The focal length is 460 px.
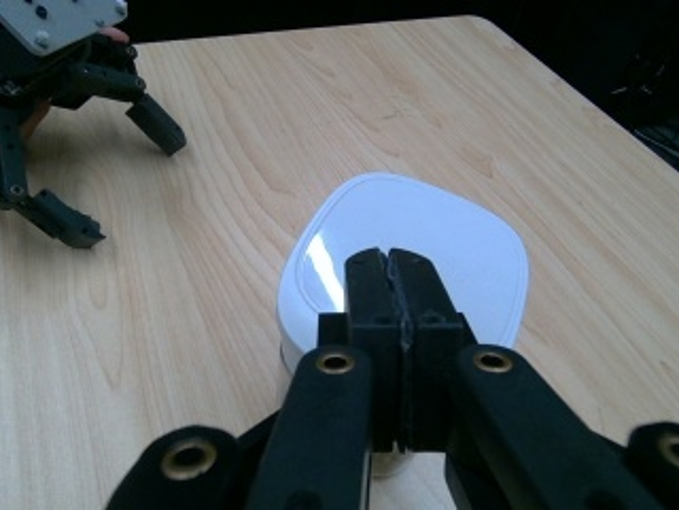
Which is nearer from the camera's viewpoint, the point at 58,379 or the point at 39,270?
the point at 58,379

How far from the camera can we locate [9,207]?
239mm

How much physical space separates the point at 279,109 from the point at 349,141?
66mm

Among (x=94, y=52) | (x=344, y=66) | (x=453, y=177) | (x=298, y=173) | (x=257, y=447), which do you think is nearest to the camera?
(x=257, y=447)

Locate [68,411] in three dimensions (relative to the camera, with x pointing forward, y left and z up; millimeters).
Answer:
(216, 127, -73)

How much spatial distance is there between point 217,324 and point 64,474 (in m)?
0.095

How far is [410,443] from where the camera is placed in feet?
0.263

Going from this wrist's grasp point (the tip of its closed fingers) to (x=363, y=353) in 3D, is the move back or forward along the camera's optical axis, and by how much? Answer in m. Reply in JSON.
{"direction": "back", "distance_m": 0.039}

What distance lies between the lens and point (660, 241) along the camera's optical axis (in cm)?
35.6

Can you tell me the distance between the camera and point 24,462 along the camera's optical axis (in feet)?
0.659

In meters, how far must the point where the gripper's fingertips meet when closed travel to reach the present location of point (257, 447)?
0.056

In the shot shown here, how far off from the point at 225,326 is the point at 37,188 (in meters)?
0.159

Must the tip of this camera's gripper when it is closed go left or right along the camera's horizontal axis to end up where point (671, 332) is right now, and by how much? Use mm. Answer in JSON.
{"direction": "right", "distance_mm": 210}

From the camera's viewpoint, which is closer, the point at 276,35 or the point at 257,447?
the point at 257,447

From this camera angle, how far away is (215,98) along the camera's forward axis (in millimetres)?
380

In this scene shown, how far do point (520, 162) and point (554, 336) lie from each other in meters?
0.170

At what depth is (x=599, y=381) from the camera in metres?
0.268

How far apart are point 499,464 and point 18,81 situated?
277 millimetres

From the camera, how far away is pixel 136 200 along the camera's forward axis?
0.990ft

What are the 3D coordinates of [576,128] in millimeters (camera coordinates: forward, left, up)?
(438, -227, 121)

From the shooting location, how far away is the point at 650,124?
1.847 m

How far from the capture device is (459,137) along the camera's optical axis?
0.400 meters

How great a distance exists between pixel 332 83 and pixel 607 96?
66.87 inches

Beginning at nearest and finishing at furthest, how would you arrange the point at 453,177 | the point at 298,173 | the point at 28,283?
the point at 28,283 < the point at 298,173 < the point at 453,177

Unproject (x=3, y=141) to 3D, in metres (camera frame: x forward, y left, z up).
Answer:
(0.231, 0.168, 0.057)

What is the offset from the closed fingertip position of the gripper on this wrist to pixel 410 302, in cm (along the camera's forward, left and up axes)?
(-2.6, -0.3, -0.2)
